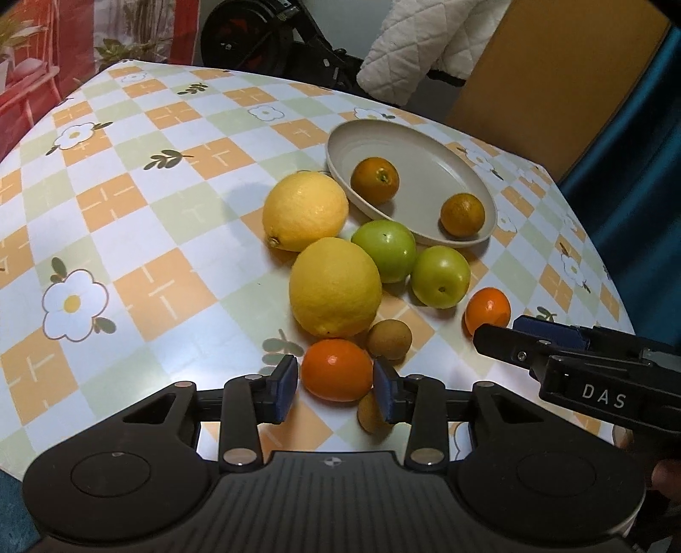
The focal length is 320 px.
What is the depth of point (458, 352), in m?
0.230
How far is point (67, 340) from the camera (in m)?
0.150
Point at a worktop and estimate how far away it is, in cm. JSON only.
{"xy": [127, 239], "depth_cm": 20.1}
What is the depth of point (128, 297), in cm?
18.0
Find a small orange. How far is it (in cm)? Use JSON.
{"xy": [337, 369], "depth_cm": 15.4}
